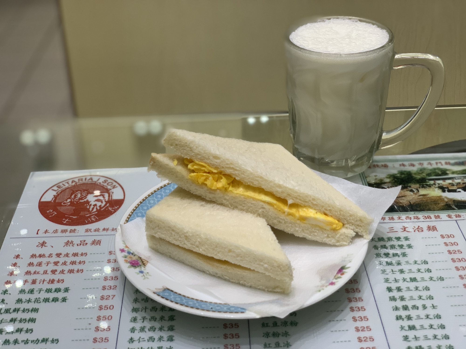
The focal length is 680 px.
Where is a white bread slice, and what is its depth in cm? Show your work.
Location: (269, 174)
Edges: (170, 130), (371, 218)
Apparent span = √((371 − 170)² + (218 − 130)²) = 219 px
Actual span ≈ 15.8 cm
Depth = focal length × actual span / apparent span = 680 × 15.8 / 219 = 49.1 cm
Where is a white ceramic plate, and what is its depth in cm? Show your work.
Location: (184, 302)
Edges: (117, 253), (327, 296)
Apparent span = √((327 − 117)² + (296 − 253)²) = 214 px
Actual span ≈ 13.7 cm
Depth = focal length × actual span / apparent span = 680 × 13.7 / 214 = 43.5 cm
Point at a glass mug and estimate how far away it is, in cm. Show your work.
Location: (349, 102)
Edges: (290, 133), (436, 56)
Apparent span = √((436 − 290)² + (133 − 56)²) = 165 px
Actual span ≈ 12.7 cm
Depth = focal length × actual span / apparent span = 680 × 12.7 / 165 = 52.3 cm
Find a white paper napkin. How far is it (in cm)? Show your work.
Location: (297, 251)
Edges: (164, 275), (374, 230)
Apparent span = √((374 − 164)² + (275 − 230)²) = 215 px
Actual span ≈ 14.2 cm
Depth = focal length × actual span / apparent span = 680 × 14.2 / 215 = 44.9 cm
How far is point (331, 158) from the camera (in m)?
0.54
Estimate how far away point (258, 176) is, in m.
0.48
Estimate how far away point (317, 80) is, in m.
0.51
